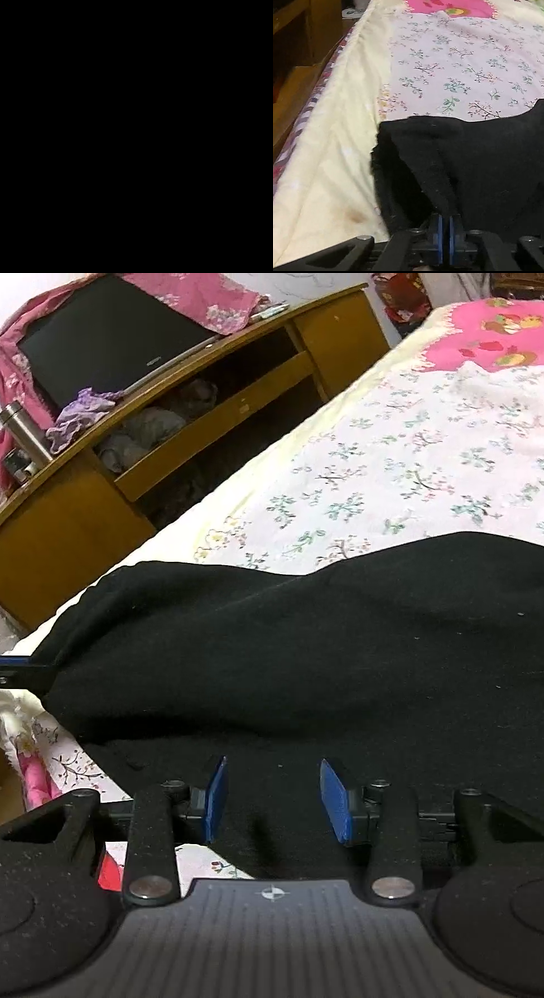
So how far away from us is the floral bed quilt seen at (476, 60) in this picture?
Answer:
approx. 473 mm
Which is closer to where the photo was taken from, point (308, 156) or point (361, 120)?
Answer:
point (308, 156)
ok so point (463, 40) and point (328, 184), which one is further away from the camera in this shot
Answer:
point (463, 40)
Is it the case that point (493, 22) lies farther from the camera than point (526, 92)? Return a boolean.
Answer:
true
